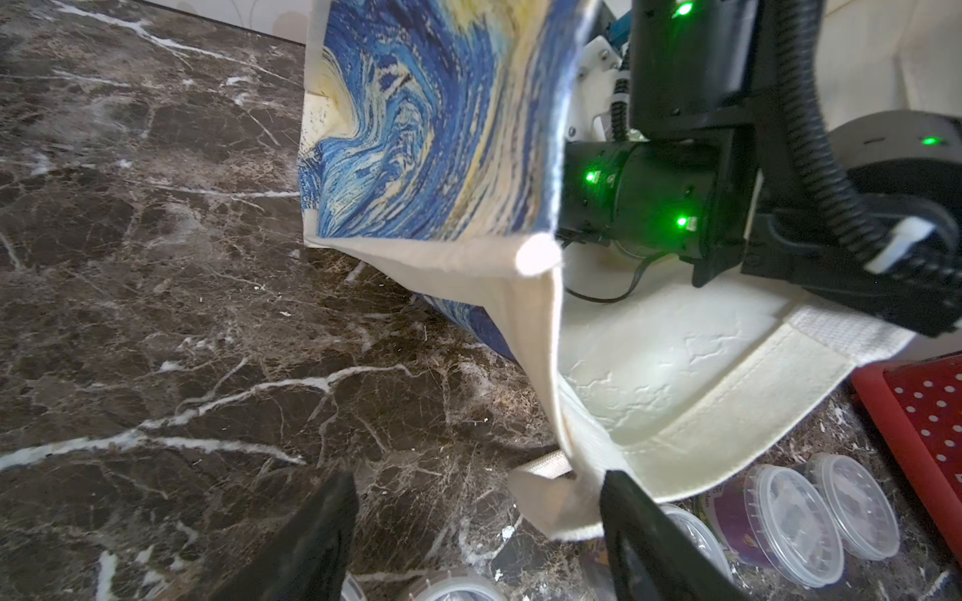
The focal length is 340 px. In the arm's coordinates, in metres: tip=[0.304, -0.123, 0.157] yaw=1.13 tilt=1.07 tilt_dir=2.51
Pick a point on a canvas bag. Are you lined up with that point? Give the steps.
Canvas bag: at (439, 88)
Spot straight below the gripper: (399, 510)
Error right in the picture ≈ -0.028 m, ignoring height (the point only appears right of the landing spot because of the viewpoint)
Error up in the picture ≈ 0.108 m
Picture right, in the arm's axes = (cos(yaw), sin(yaw)) = (cos(1.13), sin(1.13)) = (0.427, 0.904)
Picture up, in the arm's axes = (-sin(yaw), cos(yaw)) = (-0.904, 0.427)
Move = error right × picture right + error up × picture up = -0.028 × (0.427, 0.904) + 0.108 × (-0.904, 0.427) = (-0.110, 0.021) m
Target = tip + move = (0.304, -0.123) + (-0.110, 0.021) = (0.194, -0.102) m
Length of the move = √((-0.110)² + 0.021²) = 0.112 m
Lined up (within 0.02 m)? 0.112 ≥ 0.02, so no
